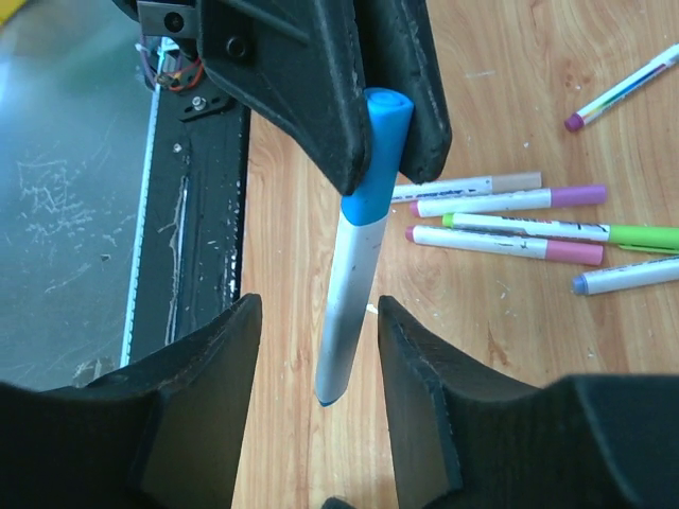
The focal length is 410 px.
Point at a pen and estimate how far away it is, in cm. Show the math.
Pixel: (364, 214)
Edge pixels: (335, 243), (379, 252)
Apparent size = √((379 − 335)² + (252 − 243)²) = 45 px
Actual size ≈ 1.2 cm
Depth = focal length × actual size ÷ apparent size = 410 × 1.2 ÷ 45 = 10.9 cm
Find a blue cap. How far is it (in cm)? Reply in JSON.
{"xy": [580, 288], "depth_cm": 24.5}
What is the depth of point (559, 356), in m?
0.25
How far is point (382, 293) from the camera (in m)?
0.30
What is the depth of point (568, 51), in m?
0.29
